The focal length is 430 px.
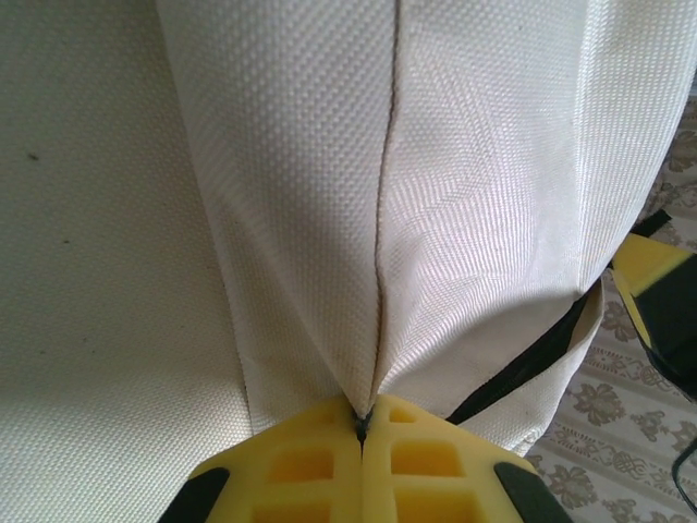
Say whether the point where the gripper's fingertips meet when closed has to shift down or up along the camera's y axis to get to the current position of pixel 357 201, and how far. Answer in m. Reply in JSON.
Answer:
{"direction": "up", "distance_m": 0.044}

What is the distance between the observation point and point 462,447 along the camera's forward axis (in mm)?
68

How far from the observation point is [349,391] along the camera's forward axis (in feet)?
0.27

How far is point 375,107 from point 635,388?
755mm

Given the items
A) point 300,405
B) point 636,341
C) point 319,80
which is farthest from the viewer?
point 636,341

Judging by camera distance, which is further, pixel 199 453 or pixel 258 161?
pixel 199 453

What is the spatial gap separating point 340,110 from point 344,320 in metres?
0.04

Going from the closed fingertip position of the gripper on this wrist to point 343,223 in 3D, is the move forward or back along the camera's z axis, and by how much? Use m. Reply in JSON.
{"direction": "back", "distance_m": 0.025}

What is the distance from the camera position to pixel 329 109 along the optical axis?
0.198 feet

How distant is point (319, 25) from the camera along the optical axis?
0.06 m

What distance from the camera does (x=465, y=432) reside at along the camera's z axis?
7.3cm

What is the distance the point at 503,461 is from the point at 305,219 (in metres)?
0.05

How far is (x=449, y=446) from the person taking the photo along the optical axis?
2.72 inches

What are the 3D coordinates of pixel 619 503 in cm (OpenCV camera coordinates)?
(40.4, 36.5, 63.5)

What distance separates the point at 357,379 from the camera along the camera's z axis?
0.08 metres

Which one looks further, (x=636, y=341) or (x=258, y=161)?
(x=636, y=341)

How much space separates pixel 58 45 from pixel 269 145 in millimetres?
38

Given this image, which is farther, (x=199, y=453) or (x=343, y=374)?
(x=199, y=453)

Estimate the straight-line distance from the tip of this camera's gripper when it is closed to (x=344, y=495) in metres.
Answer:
0.04

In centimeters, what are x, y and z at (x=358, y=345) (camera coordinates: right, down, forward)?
(0.1, 1.6, 7.9)

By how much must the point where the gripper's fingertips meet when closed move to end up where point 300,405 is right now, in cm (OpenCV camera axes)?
(-1.4, -0.1, 0.6)

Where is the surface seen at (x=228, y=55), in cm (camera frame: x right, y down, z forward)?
(-1.7, -2.8, 5.7)

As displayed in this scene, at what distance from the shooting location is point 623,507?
63.2 cm

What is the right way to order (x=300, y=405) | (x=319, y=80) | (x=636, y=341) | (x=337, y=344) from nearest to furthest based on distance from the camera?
(x=319, y=80) < (x=337, y=344) < (x=300, y=405) < (x=636, y=341)

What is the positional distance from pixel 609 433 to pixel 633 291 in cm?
54.9

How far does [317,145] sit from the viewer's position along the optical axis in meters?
0.06
